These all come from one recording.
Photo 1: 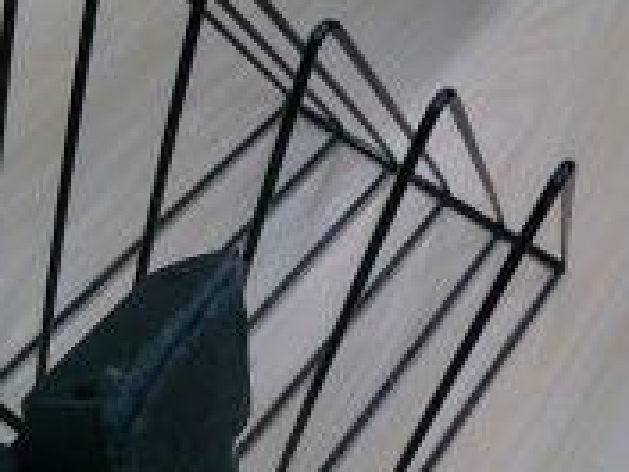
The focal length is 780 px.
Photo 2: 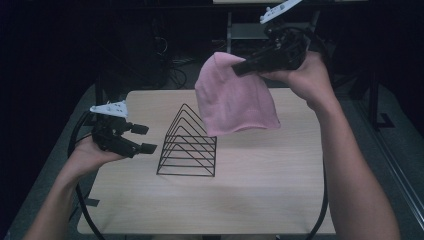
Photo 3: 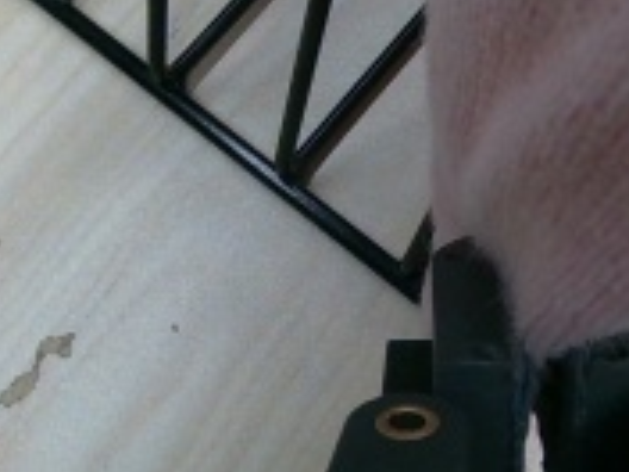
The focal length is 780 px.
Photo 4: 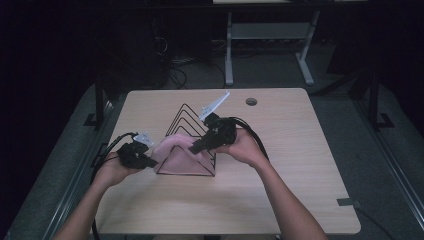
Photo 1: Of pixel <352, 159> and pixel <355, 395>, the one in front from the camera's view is pixel <355, 395>.
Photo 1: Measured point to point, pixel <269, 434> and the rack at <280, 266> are 77 mm apart.
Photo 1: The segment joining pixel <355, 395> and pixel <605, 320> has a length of 118 mm.
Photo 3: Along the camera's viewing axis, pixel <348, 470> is 67 mm out.
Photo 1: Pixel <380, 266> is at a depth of 352 mm.
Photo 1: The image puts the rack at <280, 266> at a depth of 355 mm.
